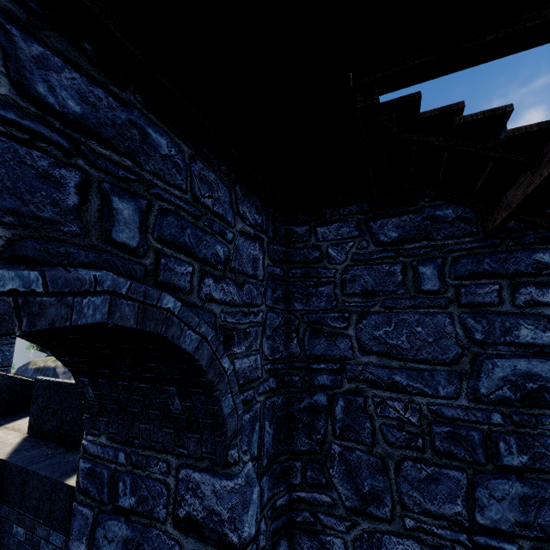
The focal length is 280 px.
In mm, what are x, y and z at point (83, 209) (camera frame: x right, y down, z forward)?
(-1126, -387, 1620)

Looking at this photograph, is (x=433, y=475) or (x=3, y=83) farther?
(x=433, y=475)

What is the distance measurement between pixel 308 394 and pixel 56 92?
158 inches

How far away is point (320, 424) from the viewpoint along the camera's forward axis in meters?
3.83

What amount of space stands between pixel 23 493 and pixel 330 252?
17.8ft

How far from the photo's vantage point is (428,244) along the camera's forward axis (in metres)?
3.62

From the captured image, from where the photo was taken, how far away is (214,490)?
2586 millimetres

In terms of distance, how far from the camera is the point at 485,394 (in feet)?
10.3

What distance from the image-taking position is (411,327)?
11.7 ft

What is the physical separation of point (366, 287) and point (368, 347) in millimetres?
821

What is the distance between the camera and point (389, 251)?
3.81 metres

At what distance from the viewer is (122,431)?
3.15 m

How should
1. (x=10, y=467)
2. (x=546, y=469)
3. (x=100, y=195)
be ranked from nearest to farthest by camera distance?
(x=100, y=195), (x=546, y=469), (x=10, y=467)

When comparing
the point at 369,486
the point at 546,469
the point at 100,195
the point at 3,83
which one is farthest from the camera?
the point at 369,486

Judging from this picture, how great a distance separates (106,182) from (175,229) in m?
0.63

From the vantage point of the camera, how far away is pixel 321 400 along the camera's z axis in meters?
3.87

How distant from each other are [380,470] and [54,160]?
4435 mm

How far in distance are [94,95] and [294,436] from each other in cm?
425

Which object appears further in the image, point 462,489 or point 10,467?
point 10,467

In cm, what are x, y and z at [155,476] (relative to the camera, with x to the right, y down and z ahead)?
(-126, 211, 288)

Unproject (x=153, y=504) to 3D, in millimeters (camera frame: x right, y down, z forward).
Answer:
(-1254, 2371, 2836)

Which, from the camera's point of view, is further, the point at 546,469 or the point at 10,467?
the point at 10,467

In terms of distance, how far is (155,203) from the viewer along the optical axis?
212cm
